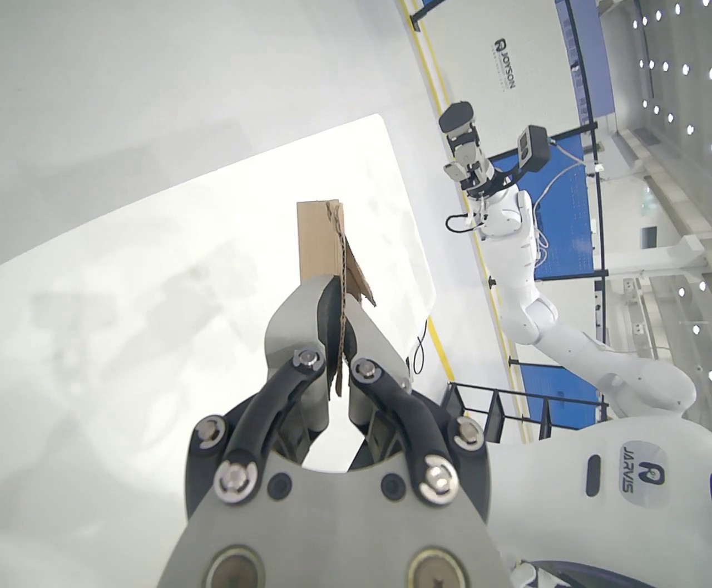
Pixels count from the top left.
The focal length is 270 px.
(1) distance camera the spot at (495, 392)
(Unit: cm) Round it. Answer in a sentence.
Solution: From the viewpoint of this photo, the spot at (495, 392) is 206 centimetres away.
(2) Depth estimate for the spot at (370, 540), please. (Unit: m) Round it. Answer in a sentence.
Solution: The spot at (370, 540) lies at roughly 0.05 metres from the camera.
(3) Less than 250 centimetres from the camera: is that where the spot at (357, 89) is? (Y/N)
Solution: Y
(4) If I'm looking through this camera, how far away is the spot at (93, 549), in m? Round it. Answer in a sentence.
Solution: The estimated depth of the spot at (93, 549) from the camera is 0.24 metres.
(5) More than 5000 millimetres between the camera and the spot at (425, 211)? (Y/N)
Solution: N
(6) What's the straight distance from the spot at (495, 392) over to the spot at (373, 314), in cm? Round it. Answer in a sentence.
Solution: Taking depth into account, the spot at (495, 392) and the spot at (373, 314) are 197 centimetres apart.
